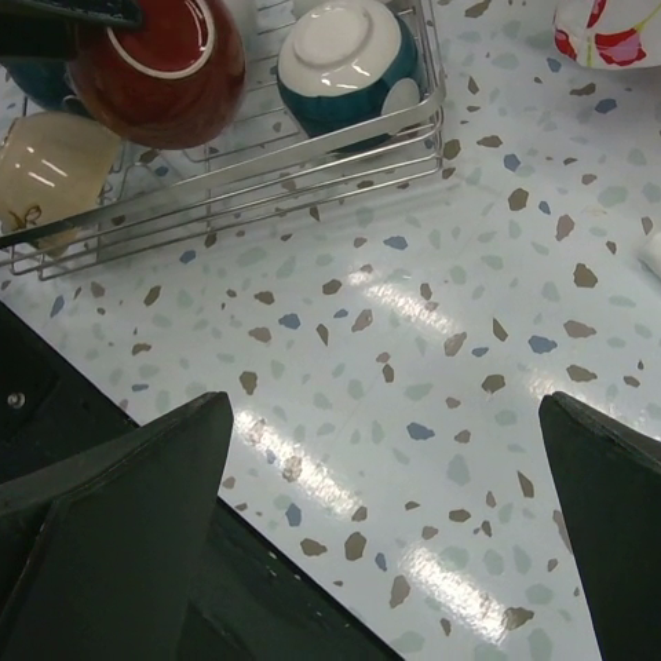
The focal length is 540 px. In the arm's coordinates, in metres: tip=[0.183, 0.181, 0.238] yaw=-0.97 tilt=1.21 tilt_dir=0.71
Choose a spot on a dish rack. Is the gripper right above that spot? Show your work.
Dish rack: at (259, 172)
Going straight down, the gripper lands at: (479, 471)
Gap right in the image ≈ -0.120 m
Gap up in the image ≈ 0.180 m
Image right, in the arm's axes = (cos(yaw), sin(yaw)) = (cos(-0.97), sin(-0.97)) = (0.565, -0.825)
Image up, in the arm's axes = (-sin(yaw), cos(yaw)) = (0.825, 0.565)
Move = gap right × image right + gap up × image up = -0.120 × (0.565, -0.825) + 0.180 × (0.825, 0.565) = (0.081, 0.201) m
Goal = tip + move = (0.183, 0.181) + (0.081, 0.201) = (0.264, 0.382) m
Distance to move = √(0.081² + 0.201²) = 0.217 m
Lined up (within 0.02 m)? 0.217 ≥ 0.02, so no
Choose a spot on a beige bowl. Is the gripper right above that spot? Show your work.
Beige bowl: at (51, 165)
Going straight down, the gripper lands at: (479, 471)
Gap right in the image ≈ -0.281 m
Gap up in the image ≈ 0.209 m
Image right, in the arm's axes = (cos(yaw), sin(yaw)) = (cos(-0.97), sin(-0.97)) = (0.565, -0.825)
Image up, in the arm's axes = (-sin(yaw), cos(yaw)) = (0.825, 0.565)
Move = gap right × image right + gap up × image up = -0.281 × (0.565, -0.825) + 0.209 × (0.825, 0.565) = (0.014, 0.350) m
Goal = tip + move = (0.183, 0.181) + (0.014, 0.350) = (0.197, 0.531) m
Distance to move = √(0.014² + 0.350²) = 0.350 m
Lined up (within 0.02 m)? 0.350 ≥ 0.02, so no
